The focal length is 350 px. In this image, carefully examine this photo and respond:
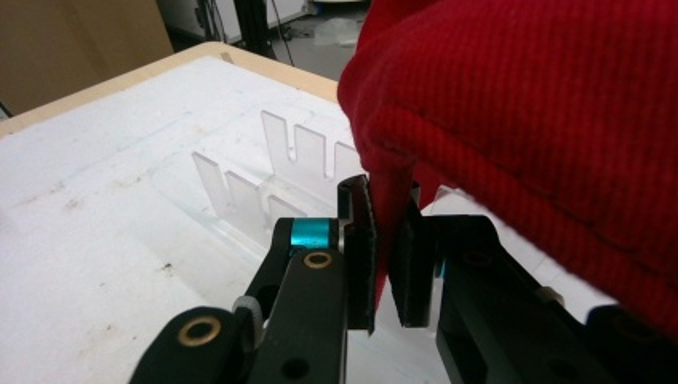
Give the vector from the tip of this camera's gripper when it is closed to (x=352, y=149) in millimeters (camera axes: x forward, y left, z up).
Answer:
(120, -1, 35)

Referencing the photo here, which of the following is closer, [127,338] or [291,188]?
[127,338]

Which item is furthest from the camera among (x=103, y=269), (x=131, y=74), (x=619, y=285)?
(x=131, y=74)

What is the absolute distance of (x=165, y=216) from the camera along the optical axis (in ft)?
0.941

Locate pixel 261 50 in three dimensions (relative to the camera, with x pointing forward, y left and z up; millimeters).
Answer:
(1347, 299, 548)

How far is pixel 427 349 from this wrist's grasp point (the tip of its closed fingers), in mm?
128

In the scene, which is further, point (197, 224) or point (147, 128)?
point (147, 128)

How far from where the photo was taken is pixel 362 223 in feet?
0.287

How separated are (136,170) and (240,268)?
0.555 ft

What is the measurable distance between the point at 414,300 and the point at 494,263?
0.023 m

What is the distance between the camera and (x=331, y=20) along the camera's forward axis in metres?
2.664

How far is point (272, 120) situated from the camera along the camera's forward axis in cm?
27.1

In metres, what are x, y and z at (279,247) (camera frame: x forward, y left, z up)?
(0.085, 0.015, -0.014)

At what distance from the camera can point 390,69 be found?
64mm

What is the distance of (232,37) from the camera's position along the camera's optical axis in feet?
6.052

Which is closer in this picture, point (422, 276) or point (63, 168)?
point (422, 276)

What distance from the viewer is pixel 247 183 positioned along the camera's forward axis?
8.36 inches

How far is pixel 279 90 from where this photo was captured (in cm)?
43.7

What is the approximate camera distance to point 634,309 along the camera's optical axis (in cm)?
4.8

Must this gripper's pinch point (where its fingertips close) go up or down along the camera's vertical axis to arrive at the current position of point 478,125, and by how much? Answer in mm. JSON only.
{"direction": "up", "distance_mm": 17}

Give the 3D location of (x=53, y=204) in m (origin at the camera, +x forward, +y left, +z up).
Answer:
(0.304, 0.251, -0.011)

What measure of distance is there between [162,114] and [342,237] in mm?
397

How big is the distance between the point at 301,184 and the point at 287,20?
101.77 inches

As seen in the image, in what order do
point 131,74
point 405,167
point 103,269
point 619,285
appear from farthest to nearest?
1. point 131,74
2. point 103,269
3. point 405,167
4. point 619,285

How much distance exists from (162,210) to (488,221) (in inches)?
10.95

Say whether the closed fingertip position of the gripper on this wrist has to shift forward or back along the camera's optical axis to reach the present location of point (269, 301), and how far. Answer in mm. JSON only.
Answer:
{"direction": "back", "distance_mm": 37}

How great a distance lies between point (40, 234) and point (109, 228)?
55 millimetres
